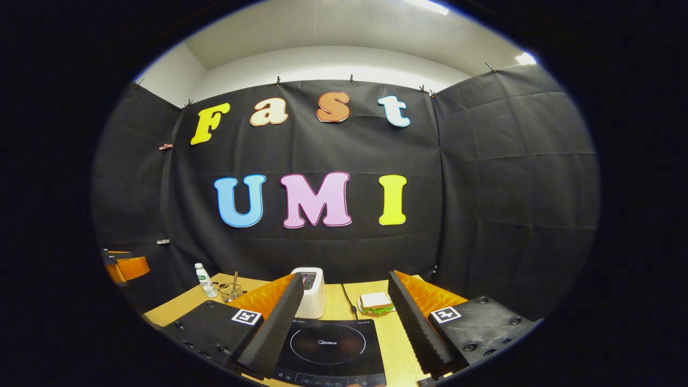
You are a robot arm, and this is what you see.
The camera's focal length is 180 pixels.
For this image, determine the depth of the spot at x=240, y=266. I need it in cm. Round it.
85 cm.
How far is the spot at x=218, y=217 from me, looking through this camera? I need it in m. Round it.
0.83 m.
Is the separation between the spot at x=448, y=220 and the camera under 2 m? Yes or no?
Yes.
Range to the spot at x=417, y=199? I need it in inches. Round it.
38 in.
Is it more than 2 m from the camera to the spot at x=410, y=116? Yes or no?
No.
